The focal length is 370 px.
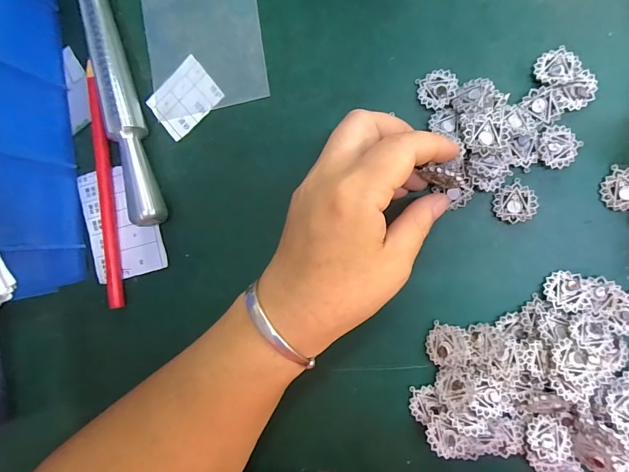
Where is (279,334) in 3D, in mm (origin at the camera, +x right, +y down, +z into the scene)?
(-16, 47, 176)

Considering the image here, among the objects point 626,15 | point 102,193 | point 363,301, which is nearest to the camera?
point 363,301

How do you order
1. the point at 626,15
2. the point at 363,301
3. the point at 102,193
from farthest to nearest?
the point at 102,193 > the point at 626,15 > the point at 363,301

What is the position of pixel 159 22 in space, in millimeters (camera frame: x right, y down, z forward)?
(-102, -142, 255)

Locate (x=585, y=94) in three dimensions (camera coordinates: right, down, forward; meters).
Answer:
(0.153, -0.080, 0.196)

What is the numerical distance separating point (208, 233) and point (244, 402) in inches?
4.39

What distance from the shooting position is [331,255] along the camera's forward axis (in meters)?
0.164

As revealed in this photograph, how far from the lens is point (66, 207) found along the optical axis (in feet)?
0.871

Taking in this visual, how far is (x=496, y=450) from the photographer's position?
202 millimetres

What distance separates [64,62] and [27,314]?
18.6 centimetres

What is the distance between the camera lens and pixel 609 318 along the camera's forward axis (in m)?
0.190

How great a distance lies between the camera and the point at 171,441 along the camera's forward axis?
19.1 centimetres

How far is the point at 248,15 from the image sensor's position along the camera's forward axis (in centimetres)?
24.3

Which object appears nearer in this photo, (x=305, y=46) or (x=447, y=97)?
(x=447, y=97)

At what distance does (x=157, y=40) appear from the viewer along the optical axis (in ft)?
0.847

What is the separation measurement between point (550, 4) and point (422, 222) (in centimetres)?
15.0

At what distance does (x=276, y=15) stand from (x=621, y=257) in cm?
25.6

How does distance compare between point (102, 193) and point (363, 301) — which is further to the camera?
point (102, 193)

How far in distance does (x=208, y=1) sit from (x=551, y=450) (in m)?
0.338

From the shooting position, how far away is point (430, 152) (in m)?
0.176

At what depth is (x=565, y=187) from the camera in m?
0.202

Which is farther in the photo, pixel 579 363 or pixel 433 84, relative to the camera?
pixel 433 84

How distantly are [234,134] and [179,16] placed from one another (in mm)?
84
